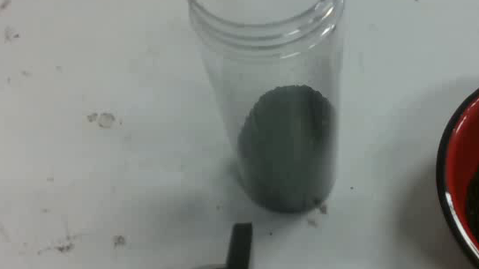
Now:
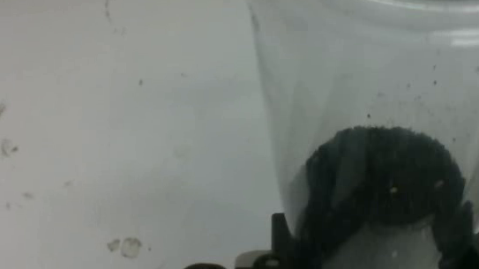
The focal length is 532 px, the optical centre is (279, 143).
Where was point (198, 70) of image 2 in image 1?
out of view
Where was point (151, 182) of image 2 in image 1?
[126, 72]
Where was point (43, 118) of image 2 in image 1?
[41, 12]
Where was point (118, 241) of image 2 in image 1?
[96, 114]
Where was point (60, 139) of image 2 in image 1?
[54, 31]
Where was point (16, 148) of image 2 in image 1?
[17, 34]
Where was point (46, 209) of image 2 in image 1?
[39, 85]
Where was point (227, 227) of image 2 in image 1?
[183, 112]
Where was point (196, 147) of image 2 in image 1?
[166, 48]
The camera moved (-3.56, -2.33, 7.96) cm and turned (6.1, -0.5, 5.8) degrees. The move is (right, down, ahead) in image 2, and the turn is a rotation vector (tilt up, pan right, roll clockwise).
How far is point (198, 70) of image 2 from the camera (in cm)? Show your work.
Match in image 1: out of view, so can't triangulate
Depth by eye ≈ 38.4 cm
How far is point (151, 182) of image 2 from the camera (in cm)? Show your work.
Match in image 1: (126, 72)
Lens distortion: small
Without the rotation = (126, 72) rotated by (-6.1, 0.5, -5.8) degrees = (129, 144)
Parallax in y = 144 - 182 = -38 px
Pixels from centre = 144 - 143 = 1 px
Depth = (focal length × move down - pixels from centre × move ahead) / parallax = (532 × (-2.33) - 1 × 7.96) / (-38) = (-1239.56 - 7.96) / (-38) = -1247.52 / (-38) = 32.8 cm
